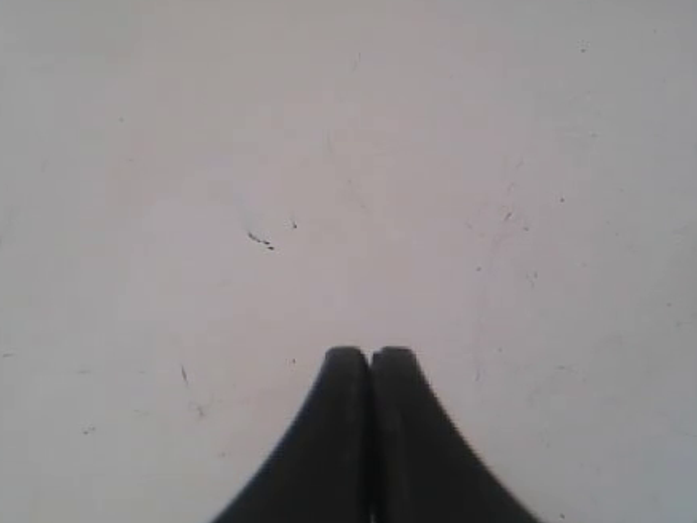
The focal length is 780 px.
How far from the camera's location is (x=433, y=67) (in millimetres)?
429

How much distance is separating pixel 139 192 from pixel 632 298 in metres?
0.209

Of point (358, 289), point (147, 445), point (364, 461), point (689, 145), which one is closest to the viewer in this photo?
point (364, 461)

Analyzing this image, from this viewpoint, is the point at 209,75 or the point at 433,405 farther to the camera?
the point at 209,75

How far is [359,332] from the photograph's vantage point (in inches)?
11.42

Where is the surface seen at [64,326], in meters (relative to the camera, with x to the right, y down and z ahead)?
(-0.101, 0.023, 0.284)

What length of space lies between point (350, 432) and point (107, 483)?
0.173m

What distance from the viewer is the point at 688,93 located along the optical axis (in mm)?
428

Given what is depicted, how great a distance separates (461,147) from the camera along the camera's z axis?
37.7 cm

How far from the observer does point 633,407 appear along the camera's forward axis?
274 mm

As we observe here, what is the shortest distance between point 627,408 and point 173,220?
0.189 m

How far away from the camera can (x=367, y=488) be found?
95 millimetres

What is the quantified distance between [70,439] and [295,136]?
179mm

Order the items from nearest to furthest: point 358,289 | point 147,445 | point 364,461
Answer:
1. point 364,461
2. point 147,445
3. point 358,289

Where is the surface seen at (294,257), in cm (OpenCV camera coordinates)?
(-2.2, -0.2, 31.5)

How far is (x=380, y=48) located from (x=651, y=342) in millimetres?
230

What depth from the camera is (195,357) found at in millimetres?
277

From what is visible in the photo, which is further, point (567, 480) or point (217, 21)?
point (217, 21)

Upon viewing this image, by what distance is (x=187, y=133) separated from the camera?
371 mm

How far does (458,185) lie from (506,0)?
0.199m

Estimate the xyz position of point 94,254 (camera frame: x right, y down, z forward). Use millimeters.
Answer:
(-99, -3, 310)

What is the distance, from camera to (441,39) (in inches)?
17.86
